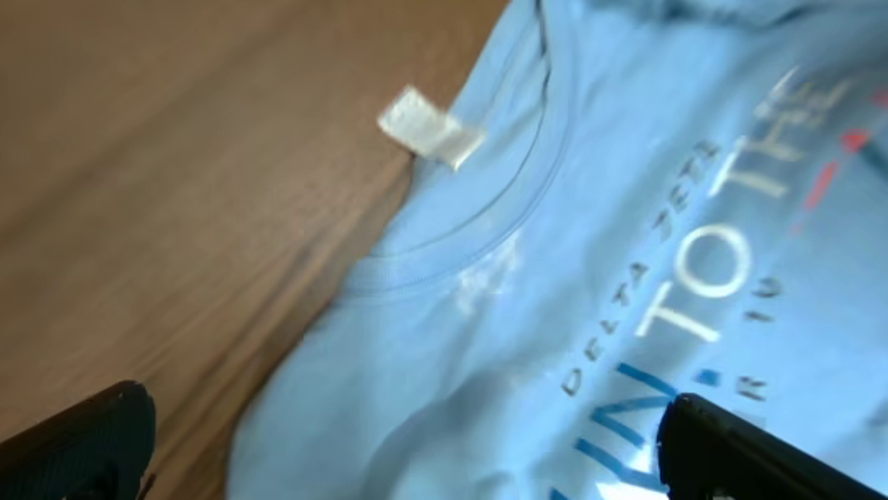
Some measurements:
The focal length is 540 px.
(1) Give me the side offset to the blue cloth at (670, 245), measured from the fingertips. Give it in millimeters. A rough figure will do.
Solution: Estimate: 134mm right.
(2) How much more must the gripper move forward for its fingers to be level with the blue cloth, in millimeters? A rough figure will do.
Solution: 170mm from the fingertips.
